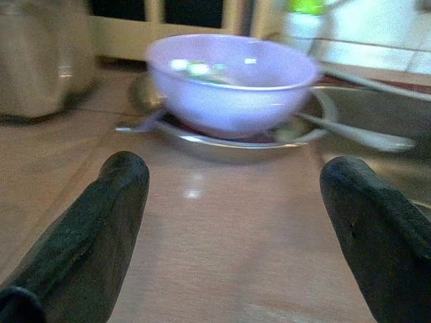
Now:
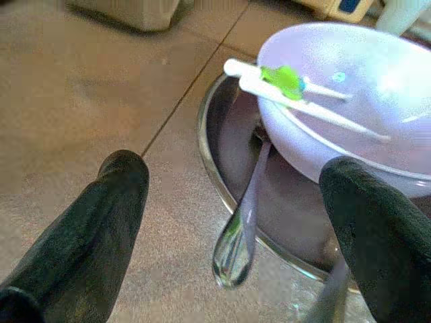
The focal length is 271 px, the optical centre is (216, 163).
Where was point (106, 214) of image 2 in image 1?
on the gripper
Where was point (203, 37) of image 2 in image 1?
[106, 111]
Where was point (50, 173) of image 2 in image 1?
out of view
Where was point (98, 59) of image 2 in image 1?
out of view
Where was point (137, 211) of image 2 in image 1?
on the gripper
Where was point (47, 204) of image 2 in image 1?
out of view
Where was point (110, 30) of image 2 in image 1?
out of view
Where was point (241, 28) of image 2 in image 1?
hidden
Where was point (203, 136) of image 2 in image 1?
hidden
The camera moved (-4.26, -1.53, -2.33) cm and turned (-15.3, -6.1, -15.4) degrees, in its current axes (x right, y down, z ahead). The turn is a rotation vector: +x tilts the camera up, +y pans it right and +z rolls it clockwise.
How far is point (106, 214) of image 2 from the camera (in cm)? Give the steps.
Match in image 1: it moves with the camera, so can't triangulate
Depth by eye ≈ 6.5 cm
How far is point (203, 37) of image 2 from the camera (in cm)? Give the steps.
Match in image 1: (106, 111)
Lens distortion: small
With the camera's turn undone = (106, 111) rotated by (15.3, 6.1, 15.4) degrees = (157, 7)
Shift in x = 157 − 203 = -46 px
Pixels from centre = 157 − 216 = -59 px
Depth = (focal length × move right − pixels from centre × move ahead) / shift = (271 × (-4.26) − (-59) × (-2.33)) / (-46) = (-1154.46 − 137.47) / (-46) = -1291.93 / (-46) = 28.1 cm
